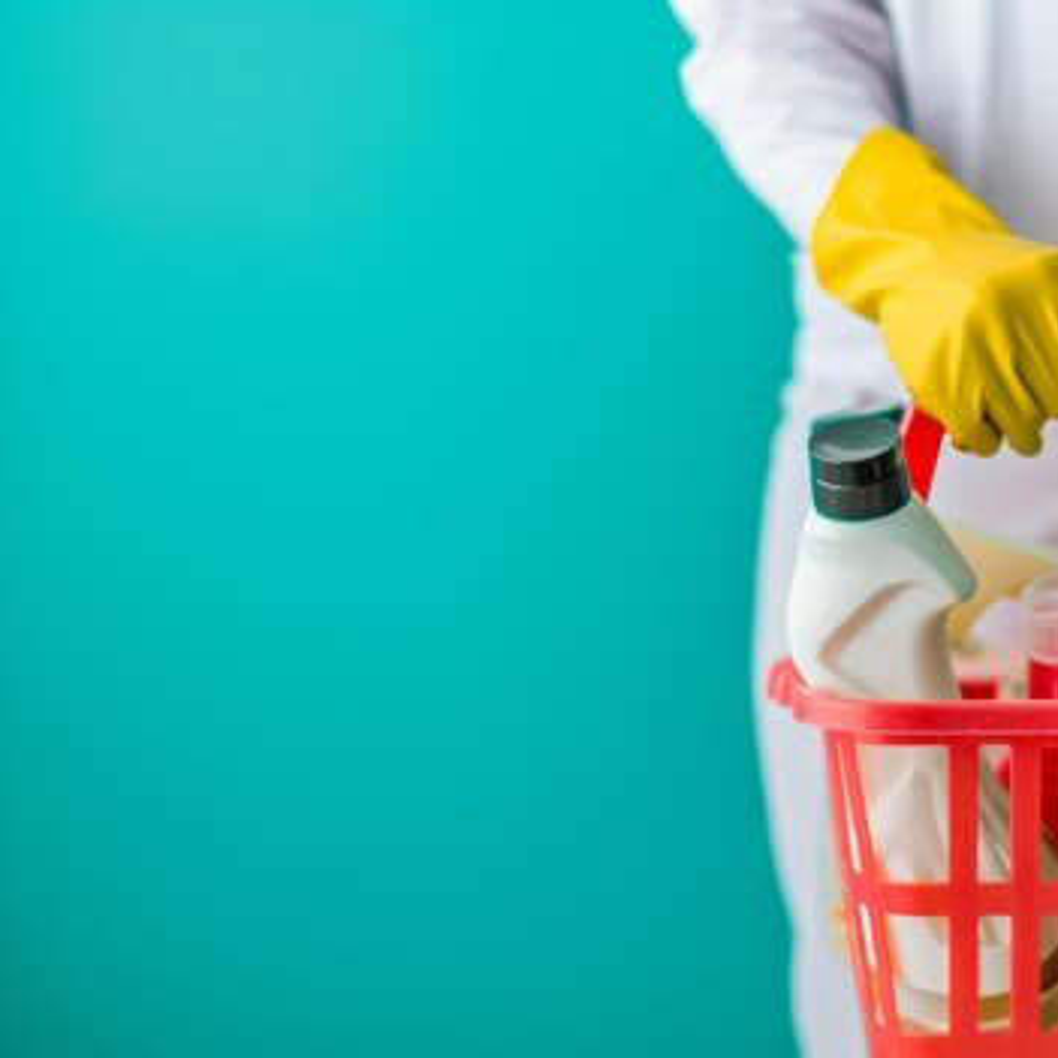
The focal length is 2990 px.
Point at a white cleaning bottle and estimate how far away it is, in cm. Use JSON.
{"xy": [902, 658], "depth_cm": 124.3}
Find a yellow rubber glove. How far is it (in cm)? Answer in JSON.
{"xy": [984, 302], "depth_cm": 133.4}
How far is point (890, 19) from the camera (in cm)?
177.8
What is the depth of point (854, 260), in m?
1.500
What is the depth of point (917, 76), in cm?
174.8
